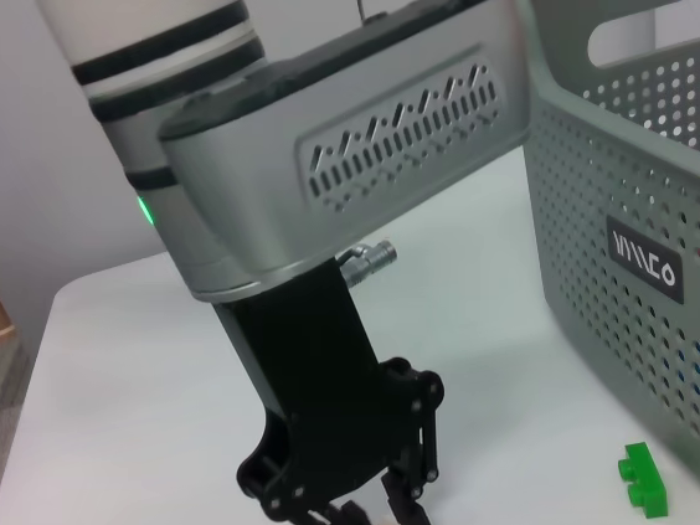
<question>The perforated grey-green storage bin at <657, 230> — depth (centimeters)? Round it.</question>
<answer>29 centimeters</answer>
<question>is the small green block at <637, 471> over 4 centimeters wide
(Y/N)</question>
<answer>N</answer>
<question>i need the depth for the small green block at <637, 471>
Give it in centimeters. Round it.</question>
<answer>33 centimeters</answer>
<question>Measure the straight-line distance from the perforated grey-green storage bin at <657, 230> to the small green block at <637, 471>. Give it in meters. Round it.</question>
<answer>0.11 meters</answer>
